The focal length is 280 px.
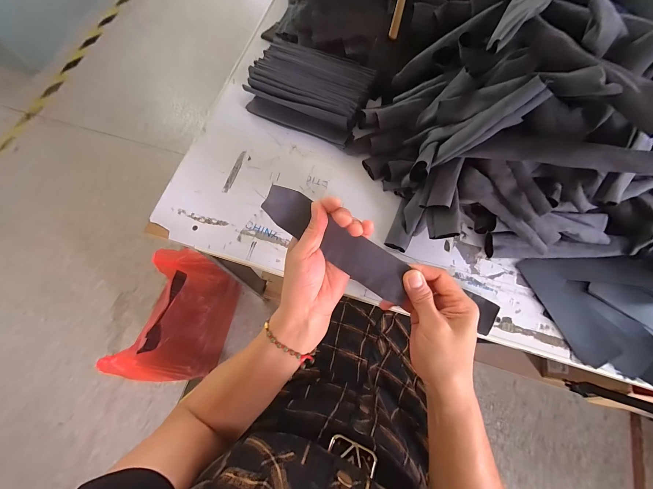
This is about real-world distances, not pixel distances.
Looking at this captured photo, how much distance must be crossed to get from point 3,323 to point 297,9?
1.51 meters

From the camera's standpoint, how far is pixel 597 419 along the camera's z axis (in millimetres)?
1034

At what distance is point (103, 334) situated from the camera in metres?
1.09

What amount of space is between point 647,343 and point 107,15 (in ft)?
9.21

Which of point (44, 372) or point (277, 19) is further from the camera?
point (44, 372)

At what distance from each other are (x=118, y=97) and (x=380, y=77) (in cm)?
167.7

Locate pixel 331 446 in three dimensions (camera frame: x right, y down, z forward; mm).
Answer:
(7, 248, 343)

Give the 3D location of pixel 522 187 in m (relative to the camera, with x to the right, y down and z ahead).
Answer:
(0.237, -0.069, 0.338)

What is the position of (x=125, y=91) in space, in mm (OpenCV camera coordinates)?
(-1106, -843, 1537)

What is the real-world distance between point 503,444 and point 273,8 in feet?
4.80

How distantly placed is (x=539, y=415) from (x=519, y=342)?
968 millimetres

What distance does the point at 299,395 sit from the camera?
462 millimetres

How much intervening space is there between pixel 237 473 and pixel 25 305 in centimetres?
142.0

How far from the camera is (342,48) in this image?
478 millimetres

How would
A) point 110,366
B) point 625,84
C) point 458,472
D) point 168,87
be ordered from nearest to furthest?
point 625,84
point 458,472
point 110,366
point 168,87

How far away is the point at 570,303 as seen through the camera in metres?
0.40

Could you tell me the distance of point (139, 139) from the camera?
1480 millimetres

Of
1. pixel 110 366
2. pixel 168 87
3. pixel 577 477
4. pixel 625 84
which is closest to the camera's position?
pixel 625 84

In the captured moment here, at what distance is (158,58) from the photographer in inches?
66.88

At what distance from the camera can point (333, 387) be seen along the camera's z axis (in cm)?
48.5

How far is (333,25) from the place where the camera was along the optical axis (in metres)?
0.48

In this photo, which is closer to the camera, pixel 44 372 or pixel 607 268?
pixel 607 268

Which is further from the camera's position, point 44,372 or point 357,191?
point 44,372
